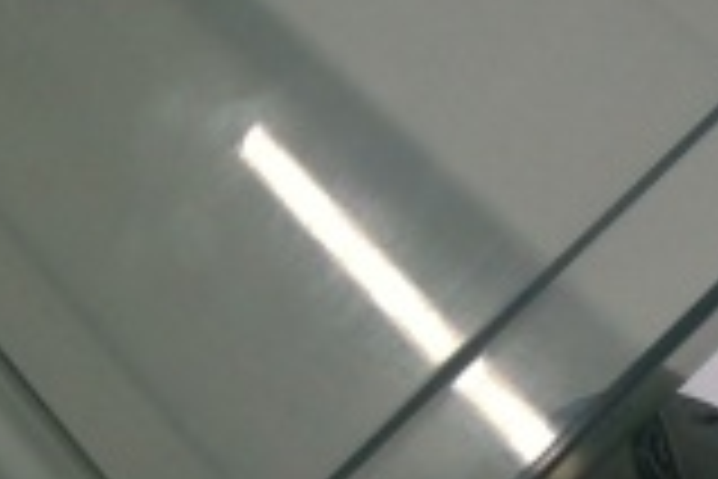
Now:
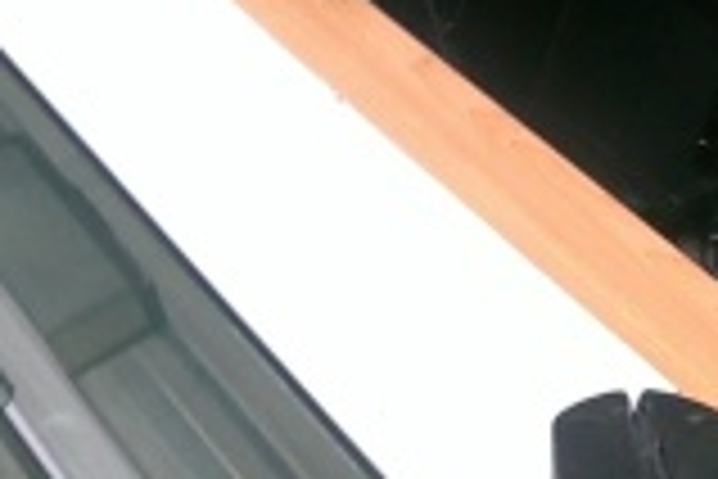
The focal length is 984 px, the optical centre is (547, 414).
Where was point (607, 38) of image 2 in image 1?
out of view
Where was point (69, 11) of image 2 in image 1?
out of view
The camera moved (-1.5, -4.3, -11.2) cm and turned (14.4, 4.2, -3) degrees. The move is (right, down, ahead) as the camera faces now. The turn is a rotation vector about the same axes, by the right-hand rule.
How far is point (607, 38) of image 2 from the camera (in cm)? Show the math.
Same point in image 1: out of view, so can't triangulate
Depth ≈ 147.2 cm
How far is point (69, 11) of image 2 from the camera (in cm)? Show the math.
Same point in image 1: out of view, so can't triangulate
Depth ≈ 40.5 cm
